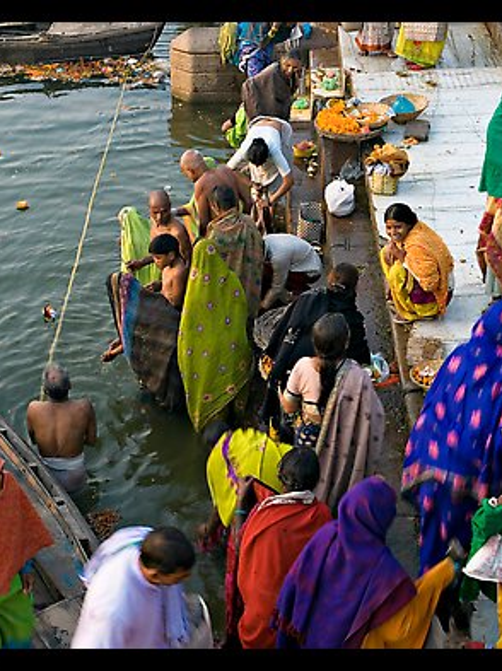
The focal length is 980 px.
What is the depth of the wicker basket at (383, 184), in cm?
907.8
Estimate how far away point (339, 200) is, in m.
9.109
